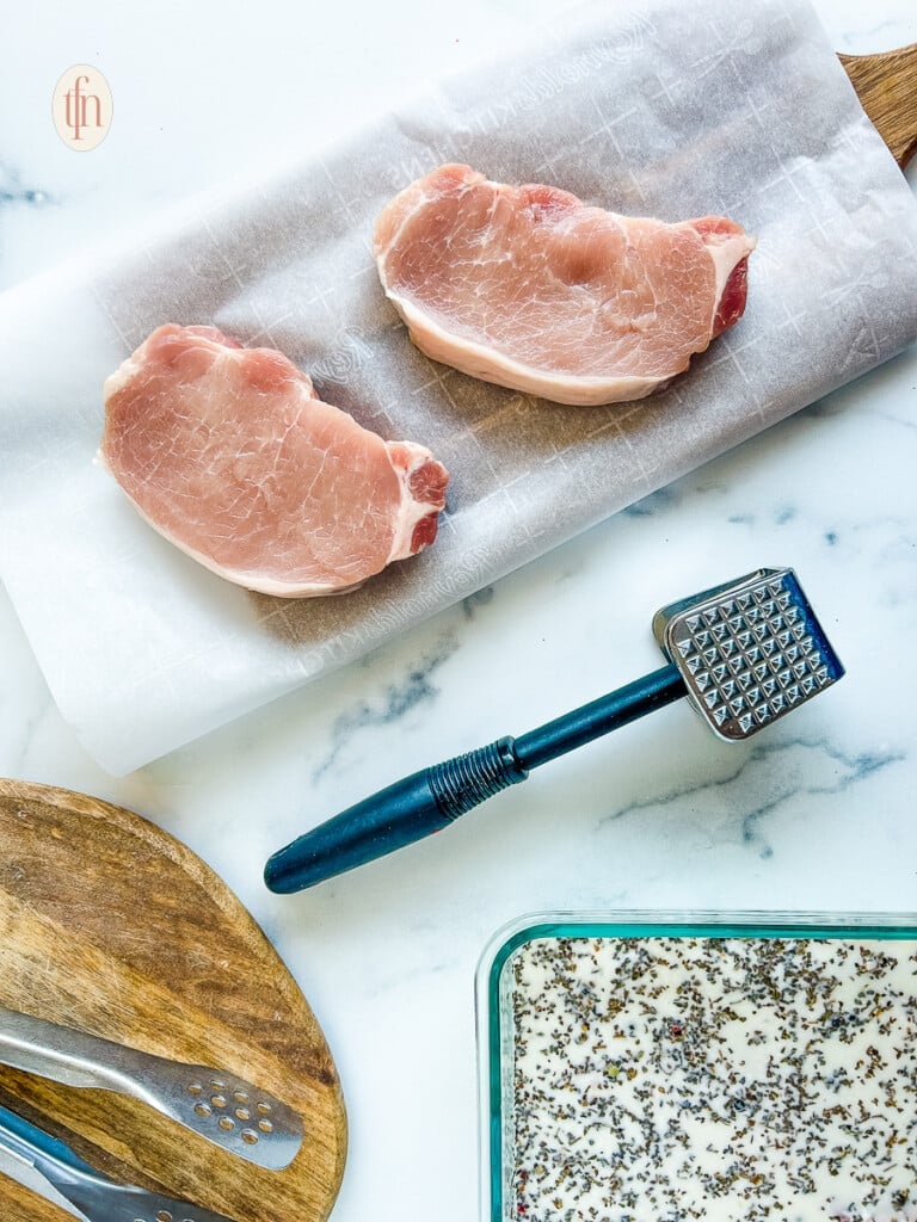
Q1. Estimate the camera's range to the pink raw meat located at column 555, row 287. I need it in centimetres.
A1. 66.7 centimetres

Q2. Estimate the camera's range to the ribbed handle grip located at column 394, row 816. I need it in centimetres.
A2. 64.6 centimetres

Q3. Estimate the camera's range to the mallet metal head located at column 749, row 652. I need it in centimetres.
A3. 64.2 centimetres

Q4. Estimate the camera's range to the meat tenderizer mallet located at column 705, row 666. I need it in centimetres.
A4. 64.0 centimetres

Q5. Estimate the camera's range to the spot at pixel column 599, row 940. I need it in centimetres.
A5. 62.3 centimetres

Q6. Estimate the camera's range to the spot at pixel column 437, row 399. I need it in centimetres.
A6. 67.6 centimetres

